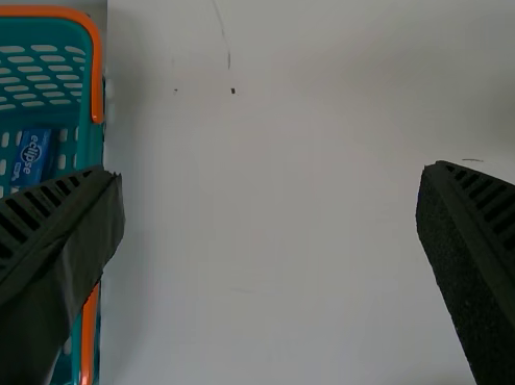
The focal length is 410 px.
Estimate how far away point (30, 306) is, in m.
0.072
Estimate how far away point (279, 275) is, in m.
0.369
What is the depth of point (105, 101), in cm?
40.6
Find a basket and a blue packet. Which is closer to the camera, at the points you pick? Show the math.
Basket: pixel (32, 57), depth ≈ 43.3 cm
Blue packet: pixel (32, 155), depth ≈ 49.7 cm
Comparison: 43.3 < 49.7
Closer to the camera: basket
